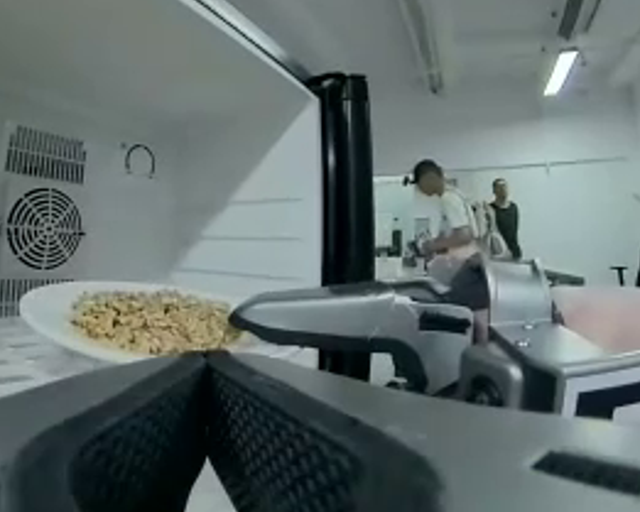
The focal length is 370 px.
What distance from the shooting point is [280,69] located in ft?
0.972

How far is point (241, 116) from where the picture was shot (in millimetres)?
376

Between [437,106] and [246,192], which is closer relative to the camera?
[246,192]

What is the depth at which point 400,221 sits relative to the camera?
560.1cm

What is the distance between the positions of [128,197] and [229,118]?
148 mm

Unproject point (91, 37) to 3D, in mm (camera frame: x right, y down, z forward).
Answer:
(-148, -148, 188)

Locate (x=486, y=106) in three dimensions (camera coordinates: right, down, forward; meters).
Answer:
(2.509, -2.028, 5.195)

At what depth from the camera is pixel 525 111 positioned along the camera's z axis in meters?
5.116

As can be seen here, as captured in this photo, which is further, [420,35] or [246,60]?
[420,35]

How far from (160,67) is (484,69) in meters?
5.577

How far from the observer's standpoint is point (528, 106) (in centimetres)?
510.0

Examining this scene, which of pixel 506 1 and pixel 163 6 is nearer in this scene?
pixel 163 6

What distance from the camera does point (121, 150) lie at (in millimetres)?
360

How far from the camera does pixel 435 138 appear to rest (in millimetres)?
5375

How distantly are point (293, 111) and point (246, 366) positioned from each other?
0.318 metres

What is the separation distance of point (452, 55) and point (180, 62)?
5.012 meters

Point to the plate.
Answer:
(143,319)

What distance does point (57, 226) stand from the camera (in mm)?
288
